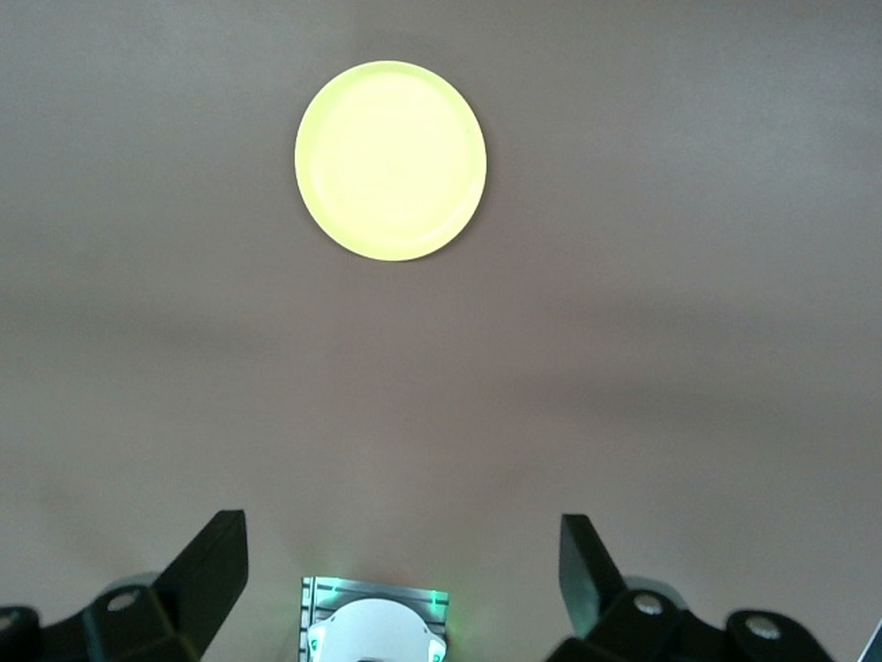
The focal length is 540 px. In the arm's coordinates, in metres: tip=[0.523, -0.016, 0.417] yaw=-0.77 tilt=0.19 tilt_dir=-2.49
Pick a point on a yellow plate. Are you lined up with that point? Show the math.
Yellow plate: pixel (392, 160)
Going straight down, the gripper lands at: (440, 272)
Offset right in the picture ≈ -0.046 m
Offset up in the picture ≈ 0.112 m
Picture right, in the arm's axes = (cos(yaw), sin(yaw)) = (cos(-0.77), sin(-0.77)) = (0.718, -0.696)
Picture up, in the arm's axes = (-sin(yaw), cos(yaw)) = (0.696, 0.718)
Move = offset right × picture right + offset up × picture up = -0.046 × (0.718, -0.696) + 0.112 × (0.696, 0.718) = (0.045, 0.112) m
Goal = tip + move = (0.523, -0.016) + (0.045, 0.112) = (0.568, 0.096) m
Distance to move = √(0.045² + 0.112²) = 0.121 m
Lined up (within 0.02 m)? 0.121 ≥ 0.02, so no
